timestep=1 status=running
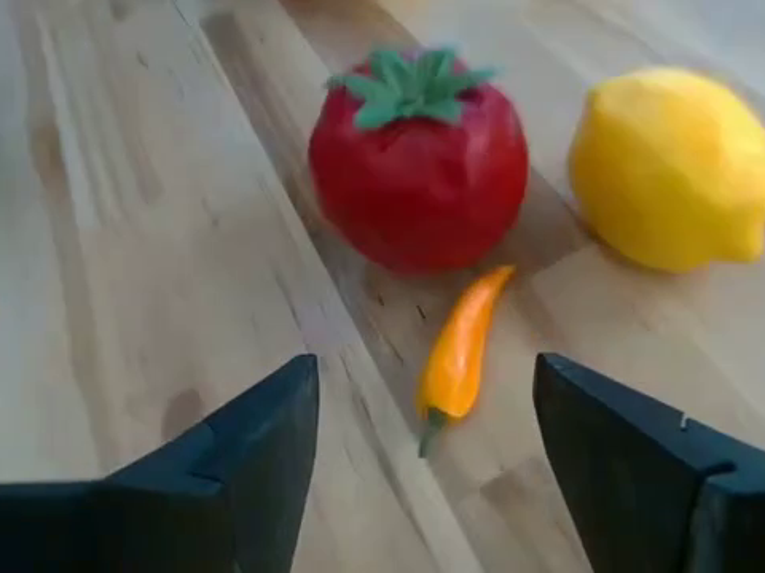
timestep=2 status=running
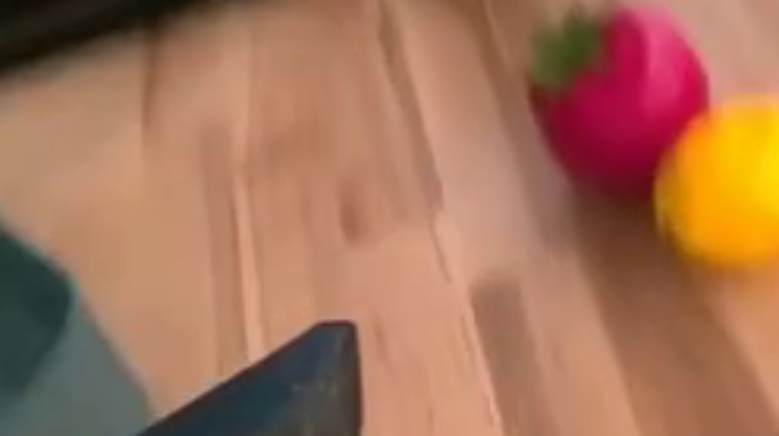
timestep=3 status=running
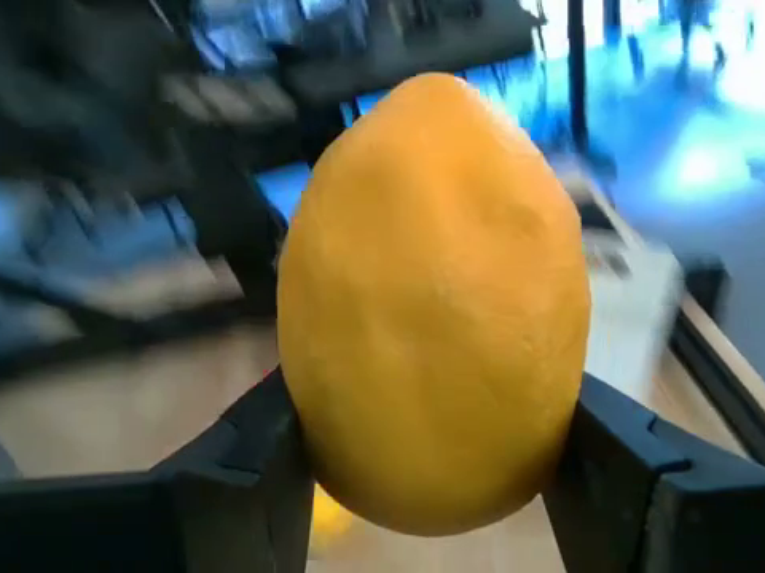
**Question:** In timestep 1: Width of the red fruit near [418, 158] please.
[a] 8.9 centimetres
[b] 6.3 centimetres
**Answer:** b

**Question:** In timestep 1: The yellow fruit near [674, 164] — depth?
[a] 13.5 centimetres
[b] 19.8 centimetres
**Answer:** a

